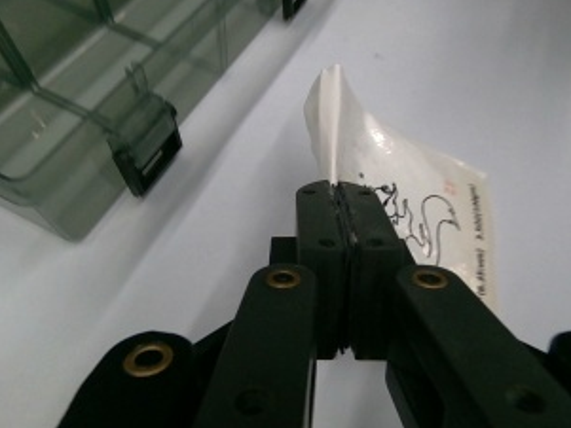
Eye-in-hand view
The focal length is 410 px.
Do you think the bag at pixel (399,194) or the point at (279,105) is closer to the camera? the bag at pixel (399,194)
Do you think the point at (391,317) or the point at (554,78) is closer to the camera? the point at (391,317)
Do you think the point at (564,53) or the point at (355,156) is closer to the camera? the point at (355,156)
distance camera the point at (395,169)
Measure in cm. 14.4 centimetres
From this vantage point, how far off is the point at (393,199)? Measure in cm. 14.0 centimetres
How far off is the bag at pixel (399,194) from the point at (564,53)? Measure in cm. 15.7 centimetres
